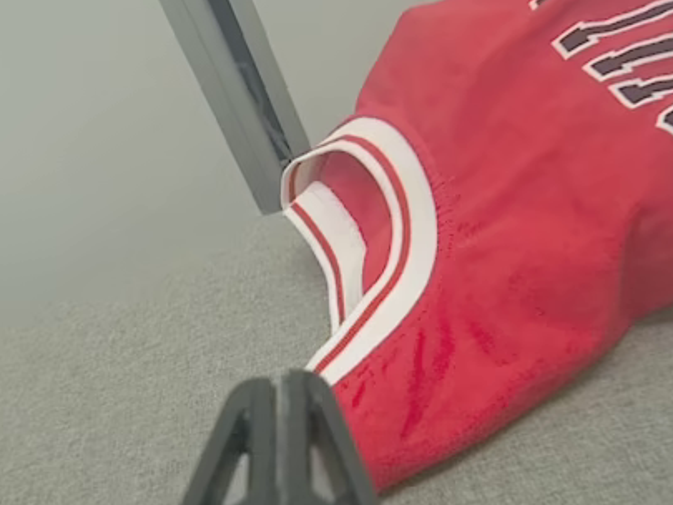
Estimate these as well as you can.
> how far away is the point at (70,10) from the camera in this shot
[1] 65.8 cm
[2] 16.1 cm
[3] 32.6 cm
[1]
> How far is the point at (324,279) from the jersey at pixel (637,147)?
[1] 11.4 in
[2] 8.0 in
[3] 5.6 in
[3]
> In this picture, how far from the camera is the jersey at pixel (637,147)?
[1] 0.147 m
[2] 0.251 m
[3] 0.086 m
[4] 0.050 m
[2]
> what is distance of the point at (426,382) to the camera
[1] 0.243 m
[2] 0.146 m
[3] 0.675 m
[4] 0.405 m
[1]
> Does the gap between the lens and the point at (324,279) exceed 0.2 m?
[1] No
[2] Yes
[2]
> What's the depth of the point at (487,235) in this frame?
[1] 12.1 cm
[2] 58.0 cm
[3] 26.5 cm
[3]
